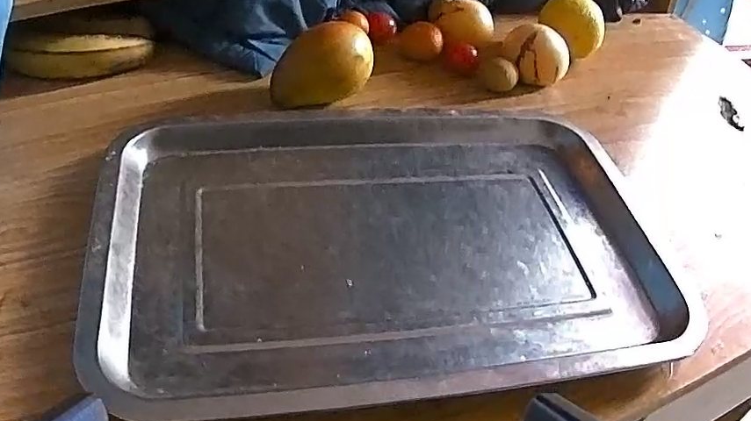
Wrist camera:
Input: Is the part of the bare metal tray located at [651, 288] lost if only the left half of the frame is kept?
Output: yes
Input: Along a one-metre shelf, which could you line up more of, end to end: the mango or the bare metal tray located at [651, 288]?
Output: the mango
